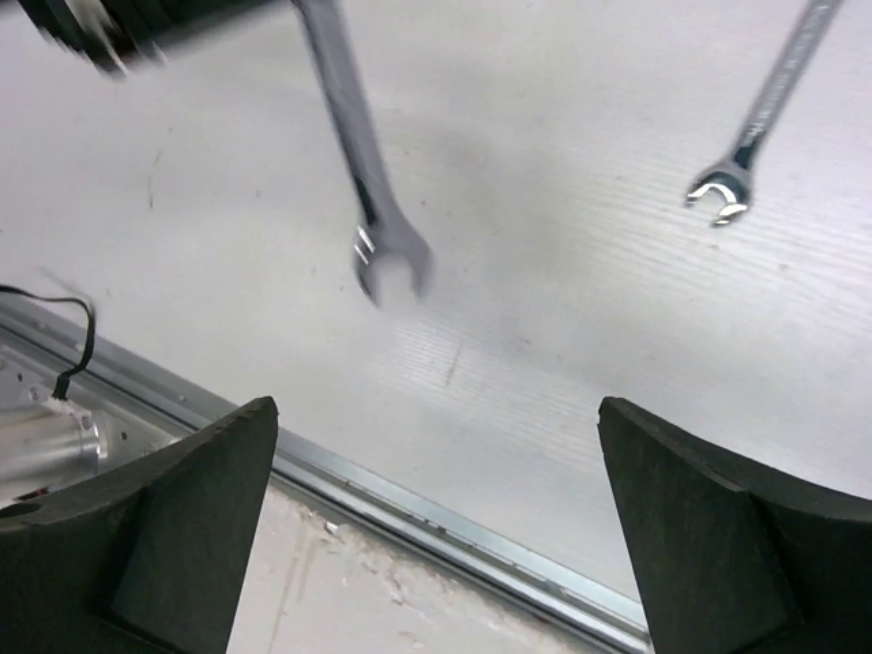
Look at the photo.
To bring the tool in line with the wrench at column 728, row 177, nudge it right.
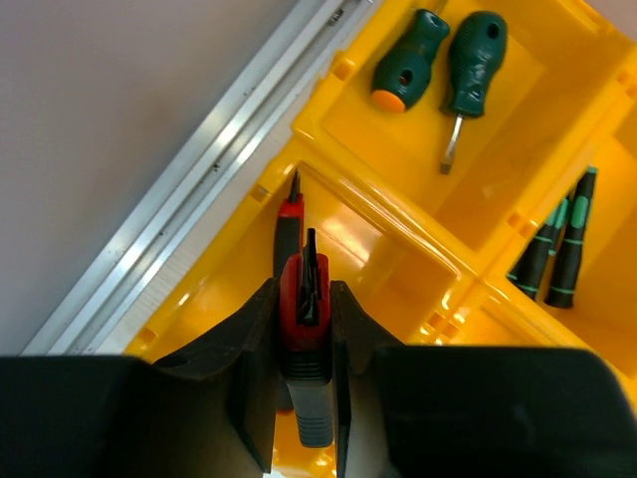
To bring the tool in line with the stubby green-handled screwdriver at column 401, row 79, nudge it right.
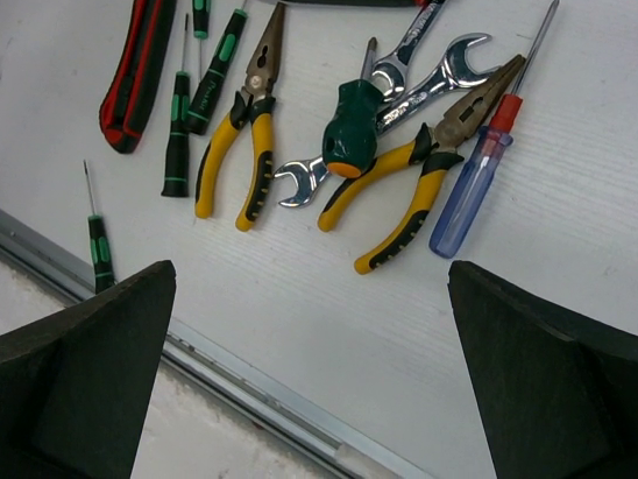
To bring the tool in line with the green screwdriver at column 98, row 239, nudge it left.
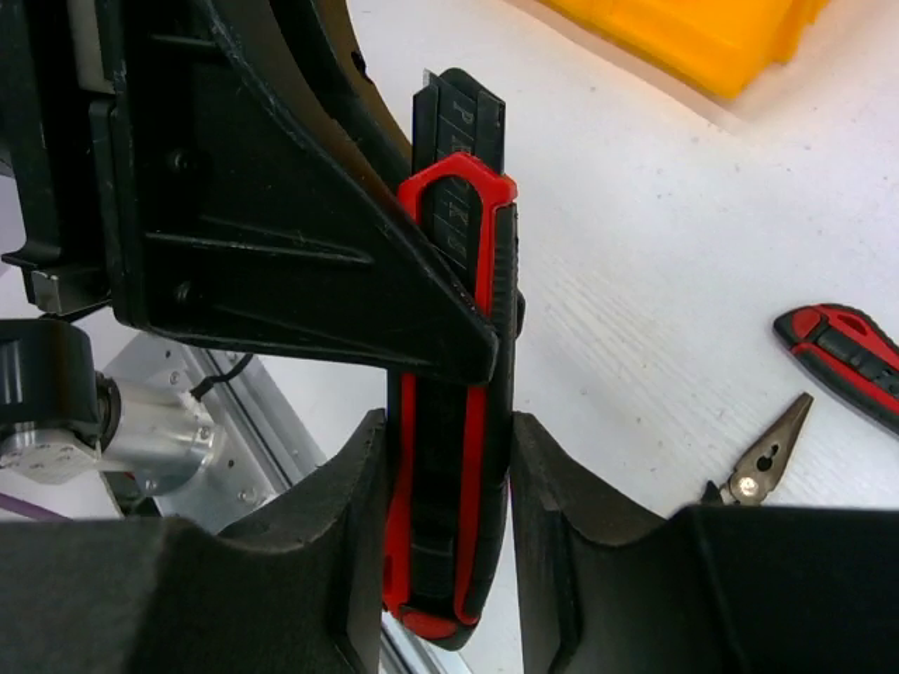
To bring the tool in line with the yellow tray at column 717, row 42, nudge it right.
